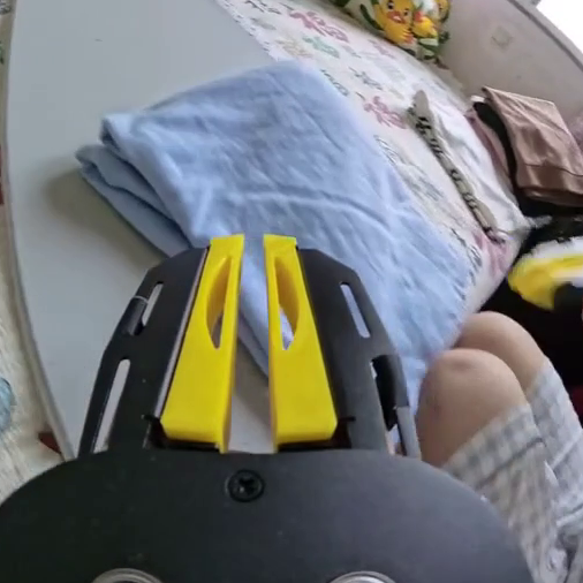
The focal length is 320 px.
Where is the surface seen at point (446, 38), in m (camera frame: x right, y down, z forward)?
(0.992, -1.437, 1.425)

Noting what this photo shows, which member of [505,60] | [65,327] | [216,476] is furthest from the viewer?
[505,60]

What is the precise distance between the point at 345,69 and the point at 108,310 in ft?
2.733

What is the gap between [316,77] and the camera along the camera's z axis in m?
0.337

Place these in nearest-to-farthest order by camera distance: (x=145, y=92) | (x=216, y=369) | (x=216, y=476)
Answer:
(x=216, y=476) < (x=216, y=369) < (x=145, y=92)

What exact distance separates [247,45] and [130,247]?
1.799 ft

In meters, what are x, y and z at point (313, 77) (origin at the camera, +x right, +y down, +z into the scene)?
(0.034, -0.256, 0.336)

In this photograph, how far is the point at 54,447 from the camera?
195 mm

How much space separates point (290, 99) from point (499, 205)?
69.1 cm

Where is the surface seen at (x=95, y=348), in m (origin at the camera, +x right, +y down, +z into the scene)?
(-0.152, 0.050, 0.225)

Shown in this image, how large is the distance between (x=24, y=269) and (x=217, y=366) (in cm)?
25.1

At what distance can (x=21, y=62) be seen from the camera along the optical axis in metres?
0.274

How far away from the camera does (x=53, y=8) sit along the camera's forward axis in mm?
341

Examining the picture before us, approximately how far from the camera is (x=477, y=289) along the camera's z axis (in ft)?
1.898

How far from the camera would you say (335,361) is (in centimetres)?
8.0

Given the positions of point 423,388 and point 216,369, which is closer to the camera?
point 216,369

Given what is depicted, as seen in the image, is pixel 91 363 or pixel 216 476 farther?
pixel 91 363

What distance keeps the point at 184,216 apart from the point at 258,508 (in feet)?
0.839

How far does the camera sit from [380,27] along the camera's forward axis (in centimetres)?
114.2

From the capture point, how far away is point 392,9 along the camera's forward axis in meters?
1.036

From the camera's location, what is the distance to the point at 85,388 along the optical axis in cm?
21.1

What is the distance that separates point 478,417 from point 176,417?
0.363 metres

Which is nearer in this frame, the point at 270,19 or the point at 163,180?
the point at 163,180
